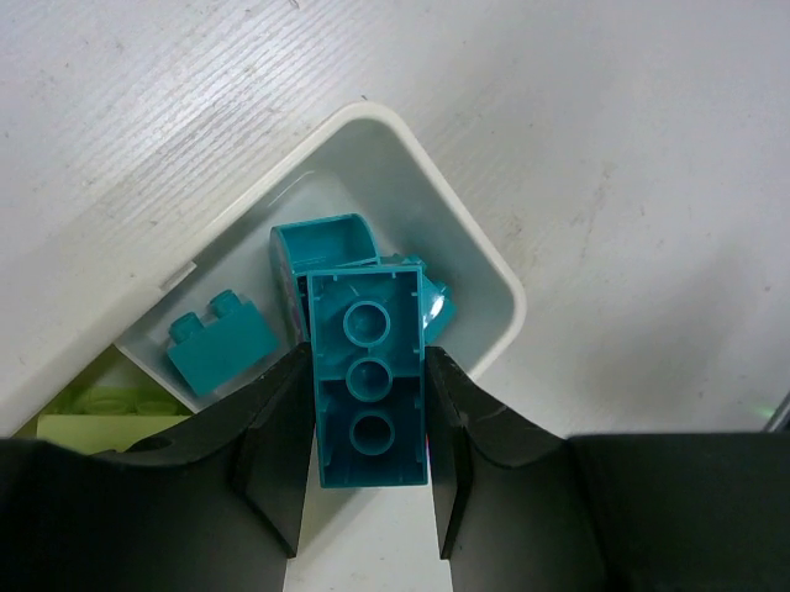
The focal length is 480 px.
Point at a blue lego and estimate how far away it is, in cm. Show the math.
Position in the image: (210, 354)
Endpoints: (176, 366), (260, 313)
Size in pixels = sqrt((260 - 176)**2 + (366 - 313)**2) = 99 px
Real size ~ 3.2 cm
Distance = focal length * real size / size in pixels = 480 * 3.2 / 99 = 15.5 cm
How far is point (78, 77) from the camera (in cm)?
16.6
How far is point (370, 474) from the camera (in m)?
0.14
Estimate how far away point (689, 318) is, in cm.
30.4
